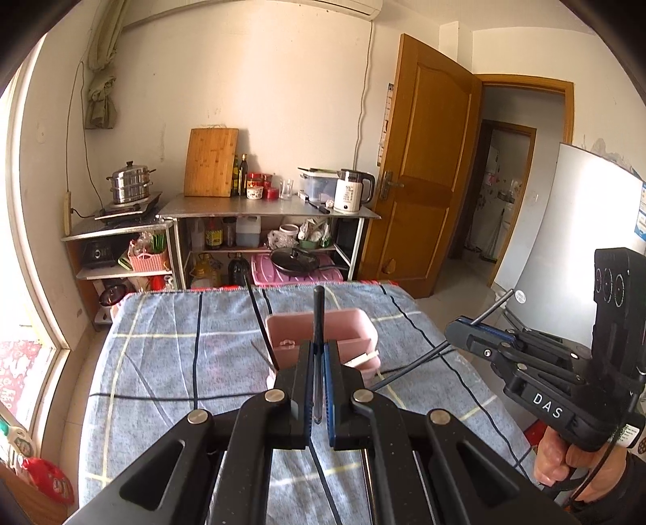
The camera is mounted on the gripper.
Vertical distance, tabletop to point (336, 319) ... 12.1 cm
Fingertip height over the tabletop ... 26.2 cm
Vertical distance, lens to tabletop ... 36.0 cm
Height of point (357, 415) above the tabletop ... 28.6 cm
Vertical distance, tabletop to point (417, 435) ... 29.0 cm
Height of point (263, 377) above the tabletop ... 0.0 cm
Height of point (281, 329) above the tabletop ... 11.5 cm
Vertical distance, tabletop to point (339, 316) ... 12.5 cm
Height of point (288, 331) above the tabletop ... 10.9 cm
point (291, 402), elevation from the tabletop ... 28.3 cm
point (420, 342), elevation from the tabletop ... 0.0 cm
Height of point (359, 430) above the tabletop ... 28.7 cm
